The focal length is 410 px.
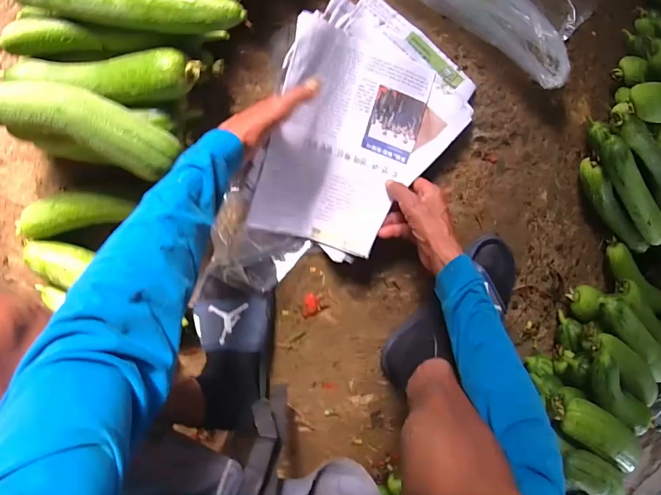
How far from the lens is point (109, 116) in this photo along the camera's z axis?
1.210ft

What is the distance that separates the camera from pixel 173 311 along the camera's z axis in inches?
11.99

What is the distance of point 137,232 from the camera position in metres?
0.295

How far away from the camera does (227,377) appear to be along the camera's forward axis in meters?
0.537

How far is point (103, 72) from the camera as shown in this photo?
0.395m

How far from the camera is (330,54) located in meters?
0.478

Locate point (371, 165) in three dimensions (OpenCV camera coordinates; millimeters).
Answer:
(57, -110, 544)

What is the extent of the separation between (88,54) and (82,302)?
0.356 meters

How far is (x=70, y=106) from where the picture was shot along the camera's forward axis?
0.352 meters

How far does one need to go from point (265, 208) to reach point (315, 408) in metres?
0.374

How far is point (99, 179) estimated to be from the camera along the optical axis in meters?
0.579

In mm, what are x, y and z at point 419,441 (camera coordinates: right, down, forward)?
(84, 160, 320)

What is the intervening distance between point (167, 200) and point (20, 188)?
0.397 metres

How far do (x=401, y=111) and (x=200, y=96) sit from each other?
10.29 inches

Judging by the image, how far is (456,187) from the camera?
0.568 m

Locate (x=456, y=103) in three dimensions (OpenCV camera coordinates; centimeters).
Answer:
(17.9, -19.7, 51.9)

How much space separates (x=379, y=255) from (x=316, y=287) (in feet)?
0.342

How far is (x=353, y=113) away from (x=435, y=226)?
0.589 feet
